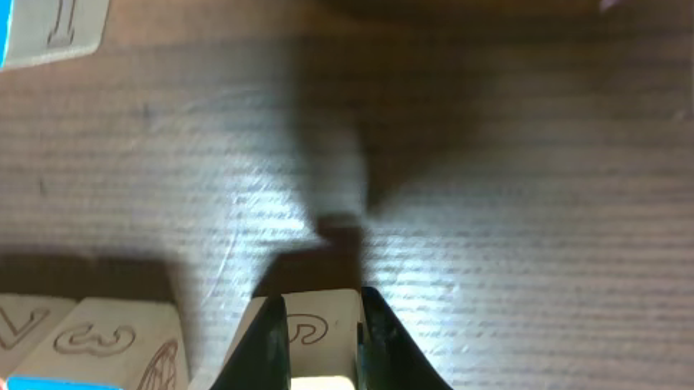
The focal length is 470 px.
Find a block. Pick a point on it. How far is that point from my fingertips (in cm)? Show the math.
Where the fingertips would meet: pixel (309, 333), depth ≈ 9.5 cm
Block: pixel (112, 346), depth ≈ 11.4 cm
Forward = object depth - fingertip depth = 11.4 - 9.5 = 1.9 cm
Right of the fingertips ≈ -4.9 cm
Down from the fingertips ≈ 1.1 cm
Total distance = √(forward² + right² + down²) = √(1.9² + (-4.9)² + 1.1²) = 5.4 cm
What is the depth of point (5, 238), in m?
0.131
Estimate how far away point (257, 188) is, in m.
0.114
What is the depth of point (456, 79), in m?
0.099
